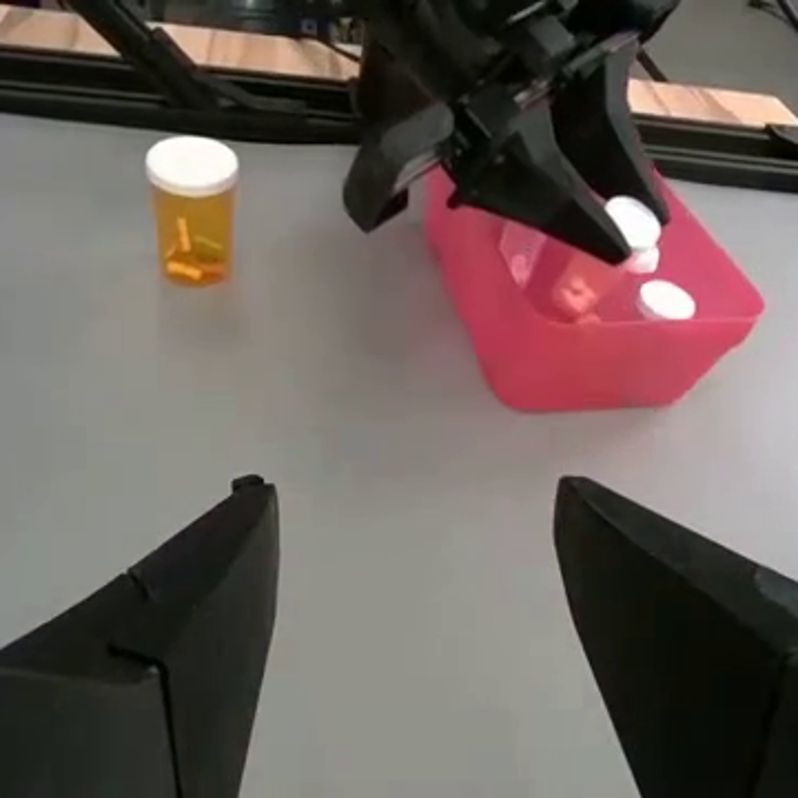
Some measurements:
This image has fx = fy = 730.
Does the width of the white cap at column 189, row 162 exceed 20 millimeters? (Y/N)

Y.

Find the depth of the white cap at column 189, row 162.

357 millimeters.

